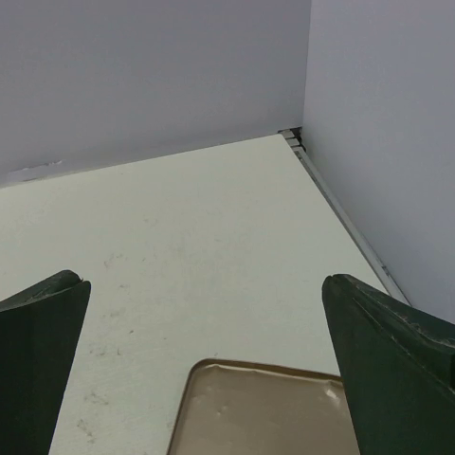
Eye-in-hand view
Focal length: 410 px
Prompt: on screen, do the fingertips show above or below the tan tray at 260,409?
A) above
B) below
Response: A)

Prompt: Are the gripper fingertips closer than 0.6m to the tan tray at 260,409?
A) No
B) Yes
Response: B)

